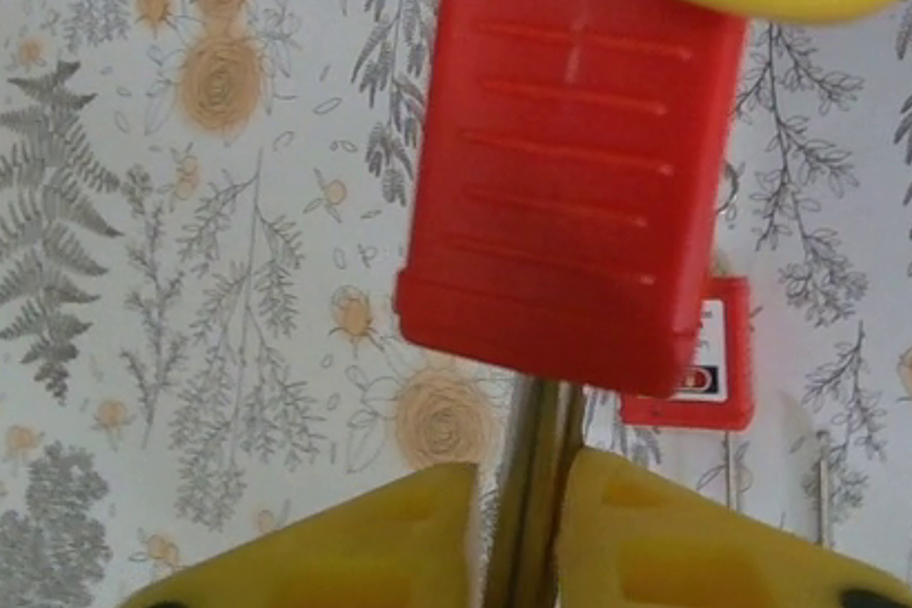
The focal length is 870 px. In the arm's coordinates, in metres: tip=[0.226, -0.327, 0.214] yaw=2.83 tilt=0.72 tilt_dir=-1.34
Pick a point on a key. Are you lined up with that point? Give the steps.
Key: pixel (526, 522)
Going straight down, the gripper lands at: (768, 379)
Error right in the picture: about 0.007 m (measured in the arm's xy plane; from this camera angle, the point appears left of the landing spot)
Error up in the picture: about 0.001 m
Picture right, in the arm's axes = (cos(yaw), sin(yaw)) = (cos(2.83), sin(2.83)) = (-0.952, 0.307)
Picture up, in the arm's axes = (-sin(yaw), cos(yaw)) = (-0.307, -0.952)
Move = error right * picture right + error up * picture up = 0.007 * (-0.952, 0.307) + 0.001 * (-0.307, -0.952) = (-0.007, 0.001) m
Target = tip + move = (0.226, -0.327) + (-0.007, 0.001) = (0.219, -0.326) m
Length of the move = sqrt((-0.007)^2 + 0.001^2) = 0.007 m
Lined up (within 0.02 m)? 0.007 < 0.02, so yes
